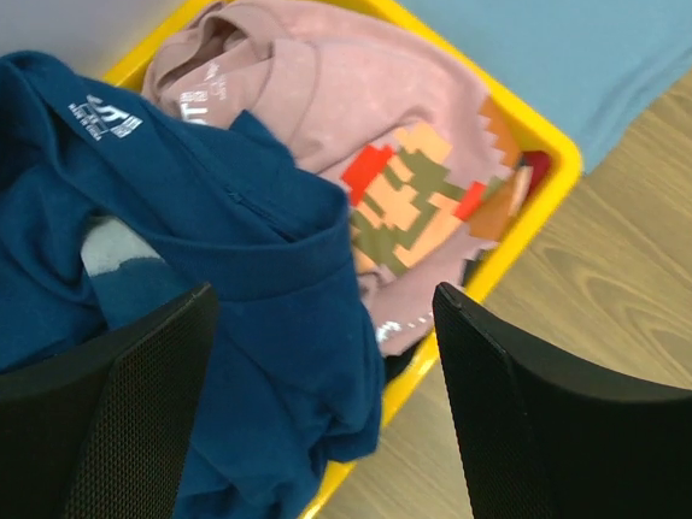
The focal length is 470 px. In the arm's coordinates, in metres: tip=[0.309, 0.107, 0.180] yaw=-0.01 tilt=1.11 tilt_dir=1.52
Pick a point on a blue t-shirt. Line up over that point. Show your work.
Blue t-shirt: pixel (58, 151)
Where the gripper would land: (317, 306)
Gap right in the image ≈ -0.096 m
Gap up in the image ≈ 0.053 m
Image right, in the arm's axes = (cos(yaw), sin(yaw)) = (cos(-0.01), sin(-0.01)) = (1.000, -0.010)
Image up, in the arm's axes = (-sin(yaw), cos(yaw)) = (0.010, 1.000)
Move = gap right × image right + gap up × image up = -0.096 × (1.000, -0.010) + 0.053 × (0.010, 1.000) = (-0.095, 0.054) m
New position = tip + move = (0.309, 0.107) + (-0.095, 0.054) = (0.214, 0.161) m
Length of the move = √((-0.095)² + 0.054²) = 0.109 m
Lined up before the move (within 0.02 m)? 0.109 ≥ 0.02, so no
